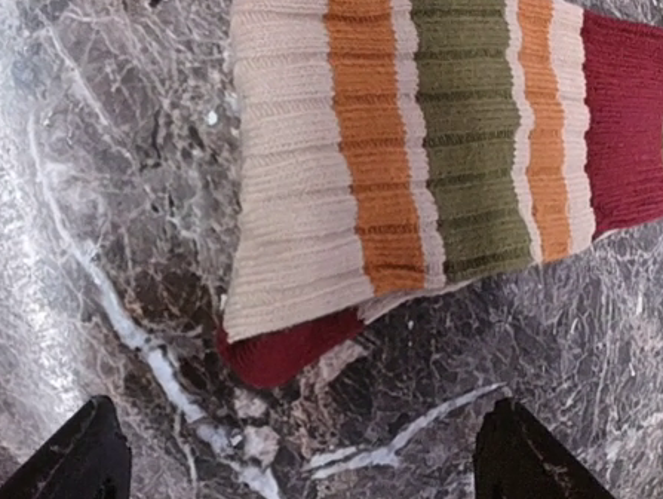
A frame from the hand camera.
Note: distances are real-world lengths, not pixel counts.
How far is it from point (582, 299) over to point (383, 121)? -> Looks like 107mm.
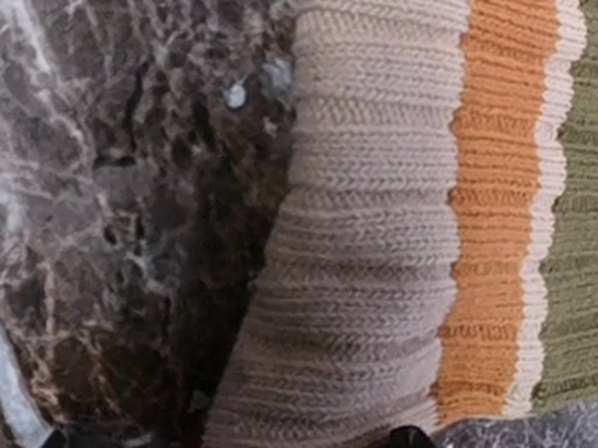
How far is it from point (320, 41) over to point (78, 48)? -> Looks like 32mm.
